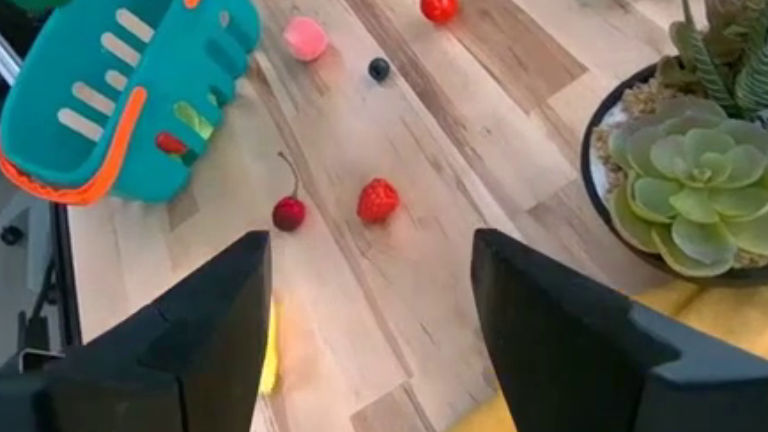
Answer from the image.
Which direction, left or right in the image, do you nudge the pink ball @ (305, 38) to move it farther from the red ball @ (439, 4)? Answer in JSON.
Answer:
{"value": "left"}
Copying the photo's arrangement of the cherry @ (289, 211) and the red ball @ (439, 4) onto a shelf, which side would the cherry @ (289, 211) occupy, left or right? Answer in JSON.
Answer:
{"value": "left"}
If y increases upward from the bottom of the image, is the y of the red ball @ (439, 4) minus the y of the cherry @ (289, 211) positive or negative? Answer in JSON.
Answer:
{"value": "positive"}
